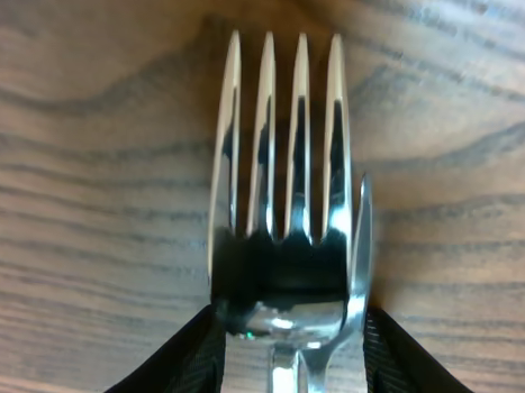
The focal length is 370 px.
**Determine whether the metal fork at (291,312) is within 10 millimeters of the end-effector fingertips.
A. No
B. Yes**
A.

